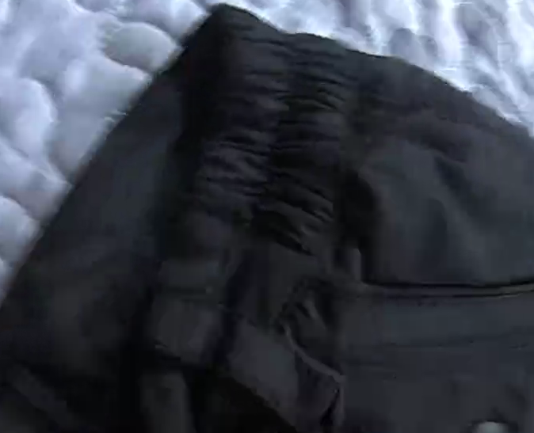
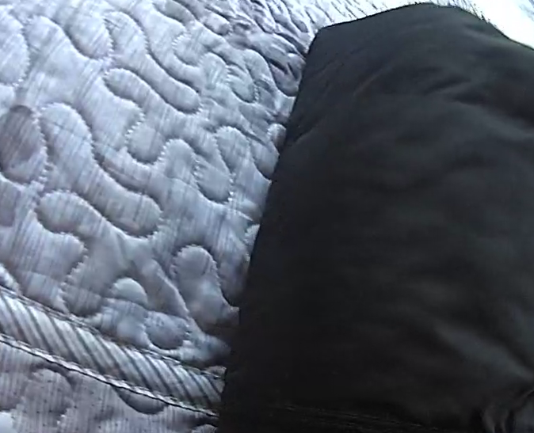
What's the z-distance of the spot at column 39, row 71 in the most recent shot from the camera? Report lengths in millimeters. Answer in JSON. {"estimate_mm": 174}
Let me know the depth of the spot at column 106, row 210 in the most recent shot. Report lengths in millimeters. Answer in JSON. {"estimate_mm": 173}
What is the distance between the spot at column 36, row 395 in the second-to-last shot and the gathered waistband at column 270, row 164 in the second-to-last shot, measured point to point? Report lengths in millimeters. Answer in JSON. {"estimate_mm": 82}
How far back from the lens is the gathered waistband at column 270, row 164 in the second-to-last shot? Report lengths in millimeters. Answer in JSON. {"estimate_mm": 124}
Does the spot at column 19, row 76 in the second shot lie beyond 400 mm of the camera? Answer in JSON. {"estimate": false}
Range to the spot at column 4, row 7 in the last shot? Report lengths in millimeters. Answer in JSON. {"estimate_mm": 175}
